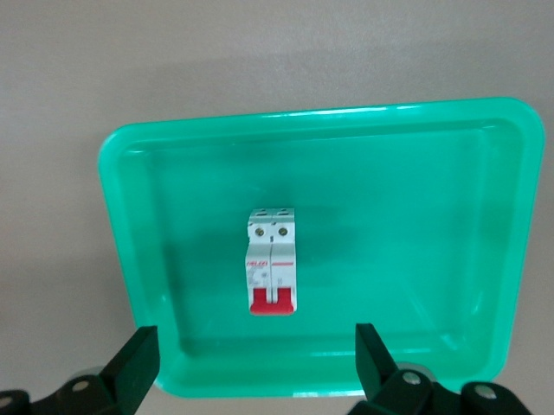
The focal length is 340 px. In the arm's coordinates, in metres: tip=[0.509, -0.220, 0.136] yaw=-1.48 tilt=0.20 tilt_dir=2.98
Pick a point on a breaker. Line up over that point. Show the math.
Breaker: at (272, 246)
Spot straight below the gripper: (267, 262)
Error right in the picture ~ 0.003 m
Error up in the picture ~ 0.006 m
Picture right, in the arm's axes = (cos(yaw), sin(yaw)) = (cos(-1.48), sin(-1.48)) = (0.091, -0.996)
Picture up, in the arm's axes = (-sin(yaw), cos(yaw)) = (0.996, 0.091)
Move = error right * picture right + error up * picture up = 0.003 * (0.091, -0.996) + 0.006 * (0.996, 0.091) = (0.006, -0.002) m
Target = tip + move = (0.509, -0.220) + (0.006, -0.002) = (0.515, -0.222) m
Length of the move = sqrt(0.006**2 + (-0.002)**2) = 0.006 m
Lined up to begin with (within 0.02 m)? 0.006 < 0.02, so yes
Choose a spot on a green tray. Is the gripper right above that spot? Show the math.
Green tray: at (410, 194)
Spot straight below the gripper: (267, 262)
Error right in the picture ~ 0.115 m
Error up in the picture ~ 0.033 m
Picture right, in the arm's axes = (cos(yaw), sin(yaw)) = (cos(-1.48), sin(-1.48)) = (0.091, -0.996)
Picture up, in the arm's axes = (-sin(yaw), cos(yaw)) = (0.996, 0.091)
Move = error right * picture right + error up * picture up = 0.115 * (0.091, -0.996) + 0.033 * (0.996, 0.091) = (0.043, -0.112) m
Target = tip + move = (0.509, -0.220) + (0.043, -0.112) = (0.552, -0.332) m
Length of the move = sqrt(0.043**2 + (-0.112)**2) = 0.120 m
Lined up (within 0.02 m)? 0.120 >= 0.02, so no
